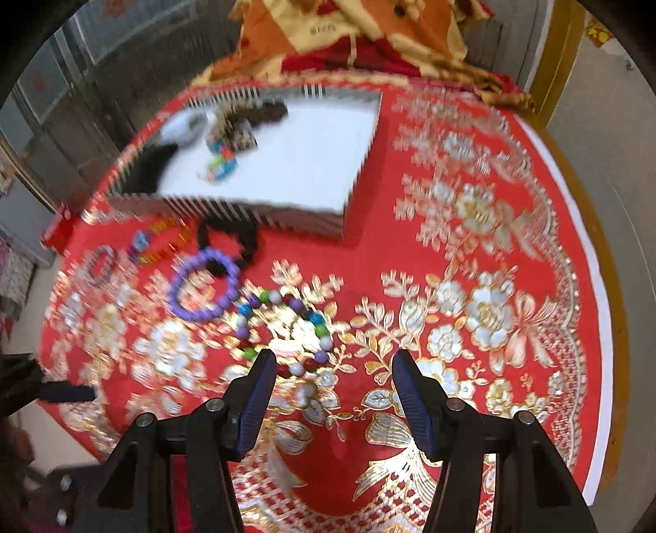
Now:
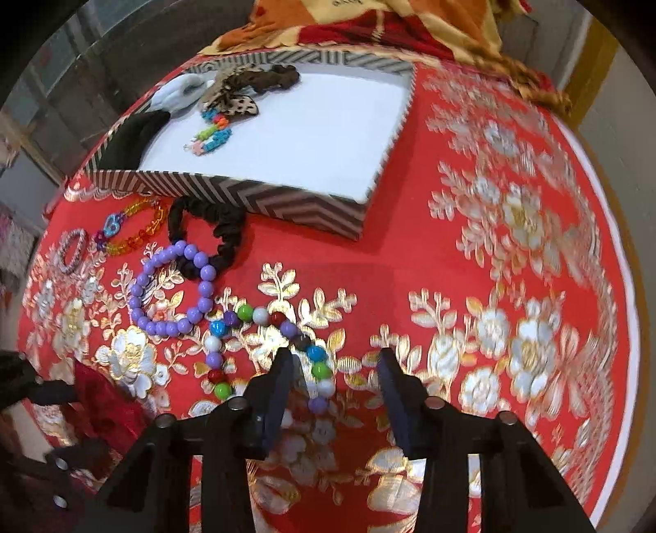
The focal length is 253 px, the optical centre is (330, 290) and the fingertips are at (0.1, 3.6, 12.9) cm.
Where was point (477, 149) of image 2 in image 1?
[436, 160]
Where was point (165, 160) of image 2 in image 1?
[182, 186]
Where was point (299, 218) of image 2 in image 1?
[297, 227]
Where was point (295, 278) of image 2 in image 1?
[298, 269]
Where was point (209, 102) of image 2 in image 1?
[214, 137]
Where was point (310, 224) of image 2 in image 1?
[305, 231]
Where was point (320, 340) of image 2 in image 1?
[319, 311]
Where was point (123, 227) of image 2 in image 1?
[152, 241]
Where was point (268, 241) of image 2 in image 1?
[276, 245]
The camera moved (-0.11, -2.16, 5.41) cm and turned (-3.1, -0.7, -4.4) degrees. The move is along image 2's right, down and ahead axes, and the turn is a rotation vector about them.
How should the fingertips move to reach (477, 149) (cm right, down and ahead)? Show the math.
Match in image 1: (436, 160)
Lens distortion: too large to triangulate
Estimated depth ≈ 17.7 cm
Right of the camera ≈ 13.5 cm
Down from the camera ≈ -13.0 cm
From the fingertips = (right, down, depth) − fingertips = (13.5, -13.0, 17.7) − (0.1, 3.6, 12.9) = (13.4, -16.6, 4.8) cm
If I closed now, would that point be between the fingertips? no
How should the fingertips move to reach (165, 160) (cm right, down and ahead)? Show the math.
Match in image 1: (182, 186)
Lens distortion: too large to triangulate
Estimated depth ≈ 18.2 cm
Right of the camera ≈ -16.1 cm
Down from the camera ≈ -12.7 cm
From the fingertips = (right, down, depth) − fingertips = (-16.1, -12.7, 18.2) − (0.1, 3.6, 12.9) = (-16.2, -16.3, 5.3) cm
If I closed now, would that point be between the fingertips? no
